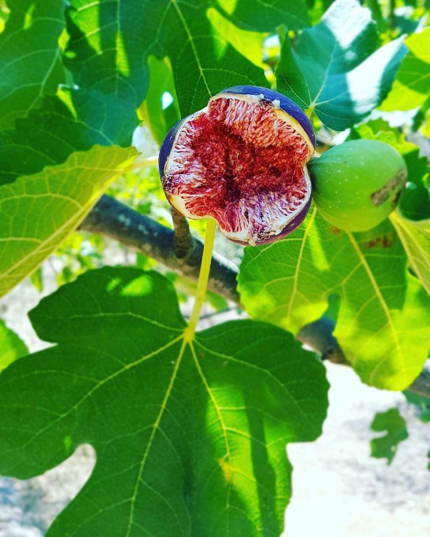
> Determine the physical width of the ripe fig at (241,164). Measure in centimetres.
roughly 4.8 centimetres
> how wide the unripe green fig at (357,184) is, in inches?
roughly 1.1 inches
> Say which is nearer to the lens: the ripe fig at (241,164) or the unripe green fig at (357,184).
the unripe green fig
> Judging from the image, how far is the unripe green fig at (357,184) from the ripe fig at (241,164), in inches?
roughly 2.0 inches
